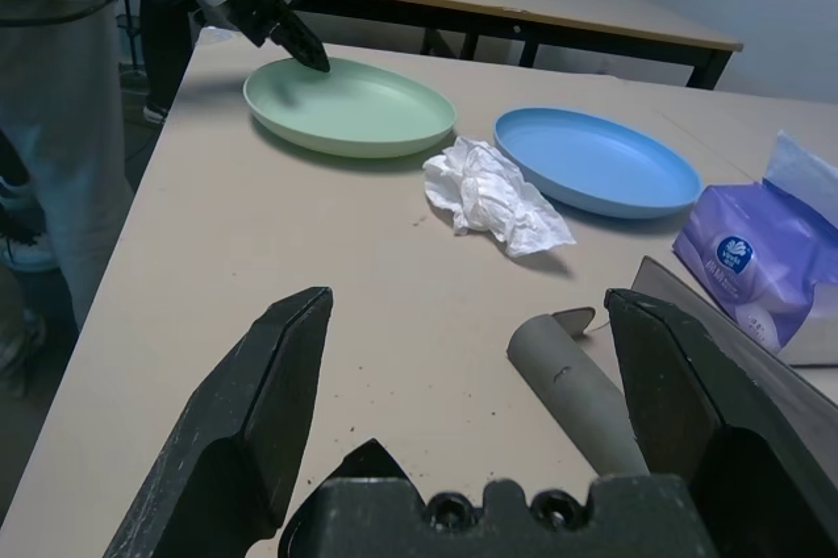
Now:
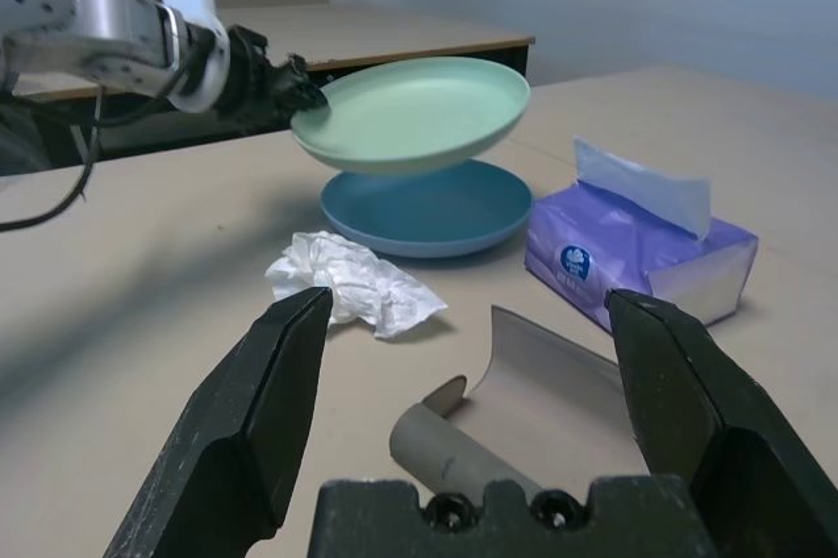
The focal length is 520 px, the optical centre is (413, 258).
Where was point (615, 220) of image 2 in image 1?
[792, 228]
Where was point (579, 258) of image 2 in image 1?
[740, 251]
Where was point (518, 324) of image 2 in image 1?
[666, 281]
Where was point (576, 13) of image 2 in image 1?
[803, 31]
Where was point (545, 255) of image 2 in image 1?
[701, 240]
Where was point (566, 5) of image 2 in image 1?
[794, 19]
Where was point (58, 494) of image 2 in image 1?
[234, 275]
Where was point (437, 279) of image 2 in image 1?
[582, 230]
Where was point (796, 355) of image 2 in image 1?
out of view
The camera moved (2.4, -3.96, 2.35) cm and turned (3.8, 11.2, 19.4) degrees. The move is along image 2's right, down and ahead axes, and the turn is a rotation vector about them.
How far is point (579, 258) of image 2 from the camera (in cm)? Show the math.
Same point in image 1: (740, 251)
Lens distortion: small
Corrected for the turn = (740, 251) rotated by (-3.8, -11.2, -19.4) degrees = (600, 202)
Shift in y = 202 - 258 = -56 px
Pixels from centre = 202 - 258 = -56 px
Depth = (focal length * move down - pixels from centre * move ahead) / shift = (520 * (-3.96) - (-56) * 2.35) / (-56) = (-2059.2 - (-131.6)) / (-56) = -1927.6 / (-56) = 34.4 cm
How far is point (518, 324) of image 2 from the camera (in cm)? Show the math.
Same point in image 1: (666, 281)
Lens distortion: small
Corrected for the turn = (666, 281) rotated by (-3.8, -11.2, -19.4) degrees = (551, 249)
Shift in y = 249 - 324 = -75 px
Pixels from centre = 249 - 258 = -9 px
Depth = (focal length * move down - pixels from centre * move ahead) / shift = (520 * (-3.96) - (-9) * 2.35) / (-75) = (-2059.2 - (-21.15)) / (-75) = -2038.05 / (-75) = 27.2 cm
